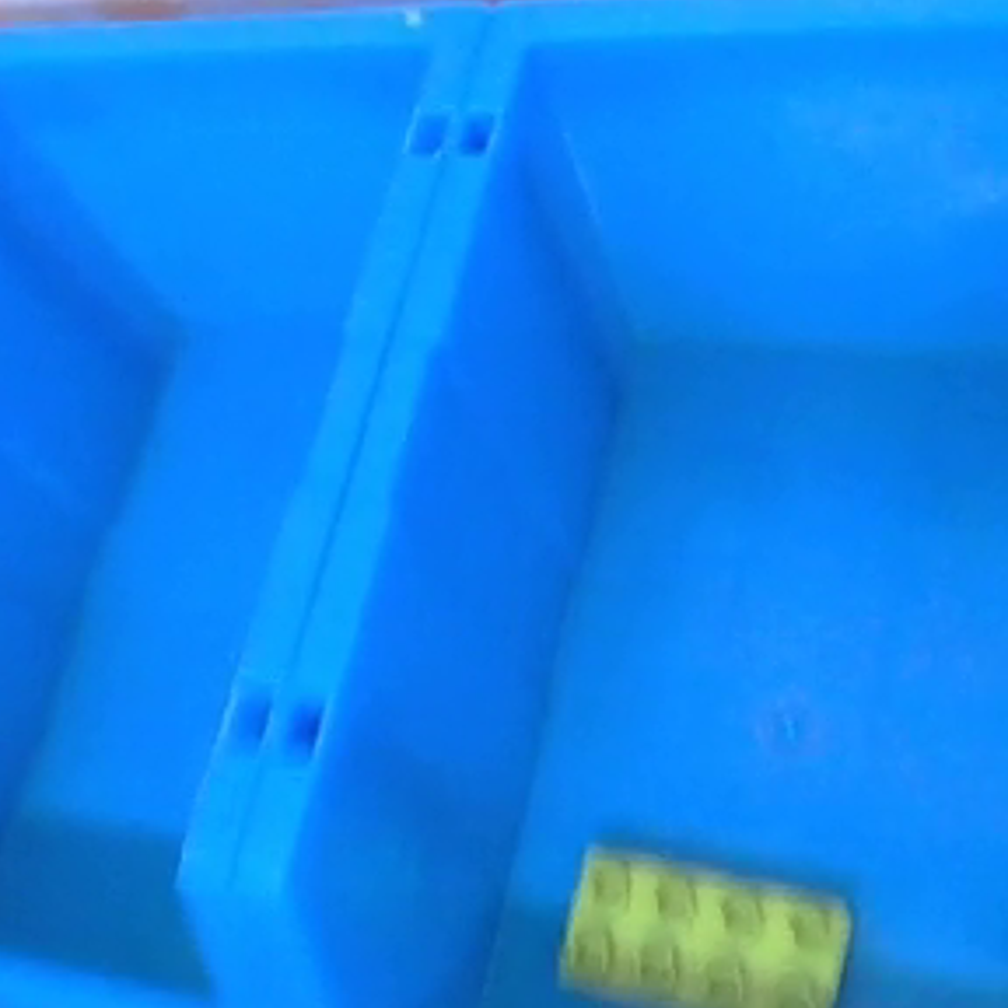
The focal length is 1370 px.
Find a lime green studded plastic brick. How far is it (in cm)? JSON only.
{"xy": [701, 946], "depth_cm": 31.8}
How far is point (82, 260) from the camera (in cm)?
39.5
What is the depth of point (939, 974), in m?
0.31
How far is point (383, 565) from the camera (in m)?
0.27
